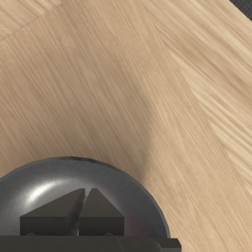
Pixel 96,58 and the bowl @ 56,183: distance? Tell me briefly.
The real-world distance between pixel 96,58 and the bowl @ 56,183 is approximately 0.140 m.
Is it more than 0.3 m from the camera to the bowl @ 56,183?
no
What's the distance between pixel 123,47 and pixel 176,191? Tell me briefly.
The 3D distance between pixel 123,47 and pixel 176,191 comes to 0.170 m.
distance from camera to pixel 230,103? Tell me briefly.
In this image, the depth of pixel 230,103 is roughly 0.209 m.
